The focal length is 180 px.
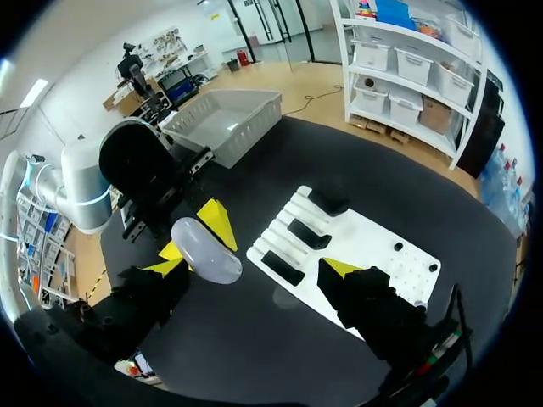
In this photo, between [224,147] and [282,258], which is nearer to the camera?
[282,258]

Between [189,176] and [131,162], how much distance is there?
67mm

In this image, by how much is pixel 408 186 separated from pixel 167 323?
51.6cm

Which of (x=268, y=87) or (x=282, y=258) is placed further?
(x=268, y=87)

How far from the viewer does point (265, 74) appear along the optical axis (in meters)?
2.706

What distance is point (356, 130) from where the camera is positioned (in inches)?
54.87

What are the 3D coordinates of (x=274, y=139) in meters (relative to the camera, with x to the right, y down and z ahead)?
(0.033, -0.140, 0.416)

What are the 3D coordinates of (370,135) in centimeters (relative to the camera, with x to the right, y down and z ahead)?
(97.9, -56.0, 131.7)

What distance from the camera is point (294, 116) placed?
68.28 inches

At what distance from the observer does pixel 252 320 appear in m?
0.219

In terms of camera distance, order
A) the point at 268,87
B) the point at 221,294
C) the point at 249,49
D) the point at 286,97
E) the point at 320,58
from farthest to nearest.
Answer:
the point at 249,49
the point at 320,58
the point at 268,87
the point at 286,97
the point at 221,294

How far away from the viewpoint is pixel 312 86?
2020 millimetres

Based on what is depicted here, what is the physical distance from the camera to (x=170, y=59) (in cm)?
277.7

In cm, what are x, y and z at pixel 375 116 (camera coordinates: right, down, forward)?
(100.4, -71.3, 121.8)

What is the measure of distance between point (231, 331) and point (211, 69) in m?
4.801

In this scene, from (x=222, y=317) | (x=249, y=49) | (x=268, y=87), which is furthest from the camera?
(x=249, y=49)

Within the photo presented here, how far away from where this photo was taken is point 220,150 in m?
0.346

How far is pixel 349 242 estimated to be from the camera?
0.776ft

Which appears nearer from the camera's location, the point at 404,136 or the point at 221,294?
the point at 221,294

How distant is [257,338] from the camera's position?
7.94 inches

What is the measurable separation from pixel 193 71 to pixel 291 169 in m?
4.461

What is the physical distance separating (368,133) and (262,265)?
5.260 feet

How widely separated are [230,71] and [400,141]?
391.7 centimetres
